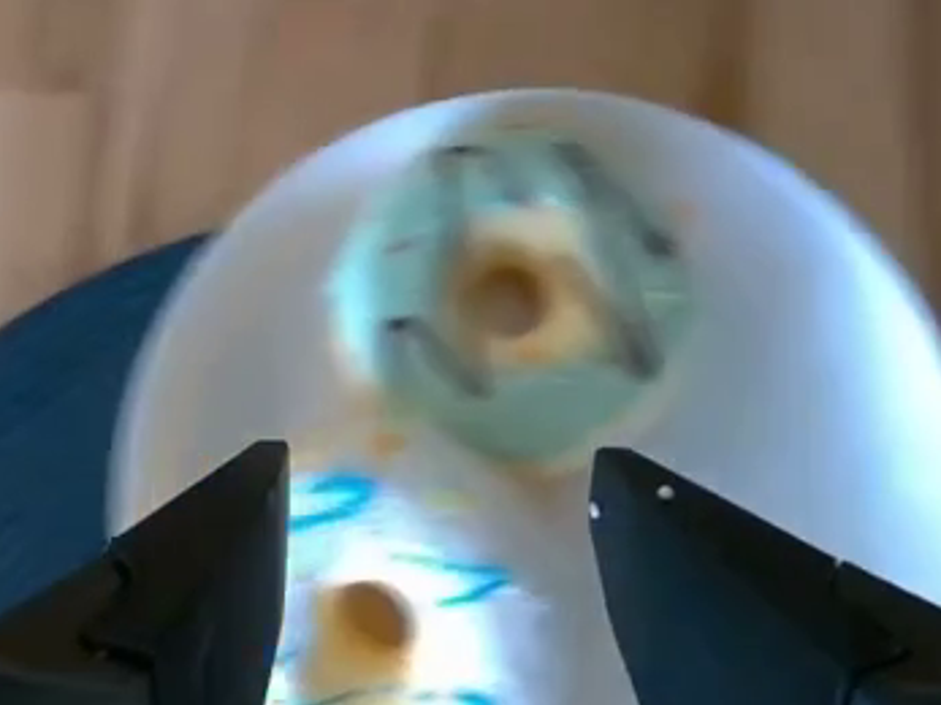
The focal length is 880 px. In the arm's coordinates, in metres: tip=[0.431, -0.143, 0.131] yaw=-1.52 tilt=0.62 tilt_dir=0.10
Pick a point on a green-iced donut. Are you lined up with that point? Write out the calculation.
Green-iced donut: at (513, 307)
Where the gripper would land if lowered vertically: (443, 529)
Gap right in the picture ≈ 0.018 m
Gap up in the picture ≈ 0.053 m
Picture right, in the arm's axes = (cos(yaw), sin(yaw)) = (cos(-1.52), sin(-1.52)) = (0.051, -0.999)
Picture up, in the arm's axes = (-sin(yaw), cos(yaw)) = (0.999, 0.051)
Move = gap right × picture right + gap up × picture up = 0.018 × (0.051, -0.999) + 0.053 × (0.999, 0.051) = (0.054, -0.015) m
Goal = tip + move = (0.431, -0.143) + (0.054, -0.015) = (0.485, -0.158) m
Length of the move = √(0.054² + (-0.015)²) = 0.056 m
Lined up (within 0.02 m)? 0.056 ≥ 0.02, so no
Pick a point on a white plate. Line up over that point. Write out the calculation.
White plate: at (861, 467)
Where the gripper would land if lowered vertically: (443, 529)
Gap right in the picture ≈ 0.105 m
Gap up in the picture ≈ 0.017 m
Picture right, in the arm's axes = (cos(yaw), sin(yaw)) = (cos(-1.52), sin(-1.52)) = (0.051, -0.999)
Picture up, in the arm's axes = (-sin(yaw), cos(yaw)) = (0.999, 0.051)
Move = gap right × picture right + gap up × picture up = 0.105 × (0.051, -0.999) + 0.017 × (0.999, 0.051) = (0.022, -0.104) m
Goal = tip + move = (0.431, -0.143) + (0.022, -0.104) = (0.453, -0.247) m
Length of the move = √(0.022² + (-0.104)²) = 0.106 m
Lined up before the move (within 0.02 m)? 0.106 ≥ 0.02, so no
